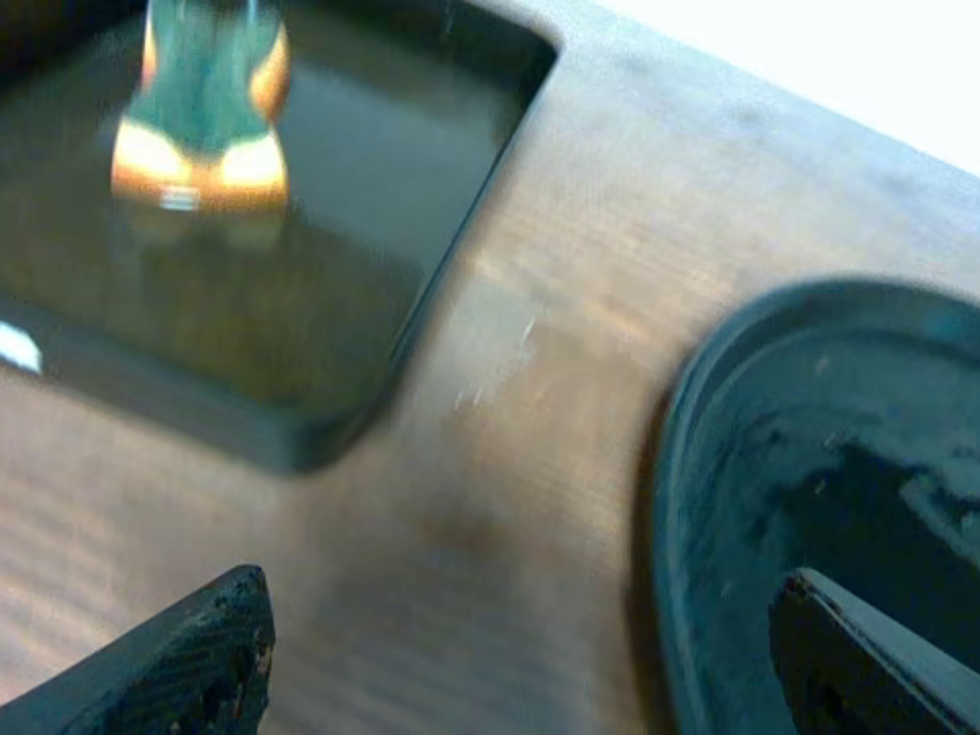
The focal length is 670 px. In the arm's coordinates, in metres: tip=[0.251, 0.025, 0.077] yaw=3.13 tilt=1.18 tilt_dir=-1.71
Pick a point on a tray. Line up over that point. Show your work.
Tray: at (229, 325)
Going straight down, the gripper lands at: (407, 729)
Offset right in the picture: about -0.072 m
Offset up in the picture: about 0.111 m
Picture right, in the arm's axes = (cos(yaw), sin(yaw)) = (cos(3.13), sin(3.13)) = (-1.000, 0.012)
Picture up, in the arm's axes = (-sin(yaw), cos(yaw)) = (-0.012, -1.000)
Move = offset right * picture right + offset up * picture up = -0.072 * (-1.000, 0.012) + 0.111 * (-0.012, -1.000) = (0.071, -0.112) m
New position = tip + move = (0.251, 0.025) + (0.071, -0.112) = (0.322, -0.087) m
Distance to move = sqrt(0.071^2 + (-0.112)^2) = 0.133 m
Lined up already (within 0.02 m)? 0.133 >= 0.02, so no
